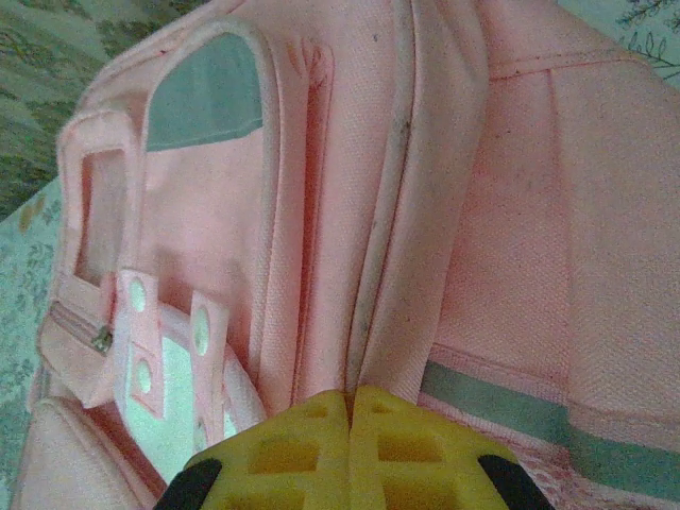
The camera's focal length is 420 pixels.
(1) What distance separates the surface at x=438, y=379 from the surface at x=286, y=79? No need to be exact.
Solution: ~9 cm
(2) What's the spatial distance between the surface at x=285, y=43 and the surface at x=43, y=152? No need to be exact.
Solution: ~51 cm
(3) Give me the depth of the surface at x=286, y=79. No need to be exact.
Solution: ~11 cm
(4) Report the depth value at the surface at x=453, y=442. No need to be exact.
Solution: ~7 cm
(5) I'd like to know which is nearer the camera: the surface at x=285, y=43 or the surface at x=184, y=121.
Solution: the surface at x=285, y=43
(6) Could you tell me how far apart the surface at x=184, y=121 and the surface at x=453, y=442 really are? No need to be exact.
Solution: ~13 cm
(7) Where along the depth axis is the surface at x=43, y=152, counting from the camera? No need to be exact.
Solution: ~48 cm
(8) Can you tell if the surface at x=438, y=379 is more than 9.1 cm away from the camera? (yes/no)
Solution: yes
